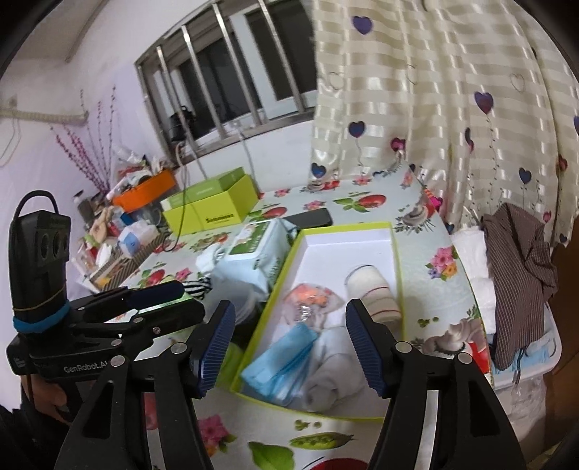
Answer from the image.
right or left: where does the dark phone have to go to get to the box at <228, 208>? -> left
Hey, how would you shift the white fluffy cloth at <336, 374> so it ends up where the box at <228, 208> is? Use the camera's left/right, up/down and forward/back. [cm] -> 19.7 cm left / 19.9 cm up / 41.6 cm forward
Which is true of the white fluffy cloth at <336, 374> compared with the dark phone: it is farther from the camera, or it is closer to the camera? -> closer
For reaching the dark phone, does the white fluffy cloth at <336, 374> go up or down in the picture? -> up
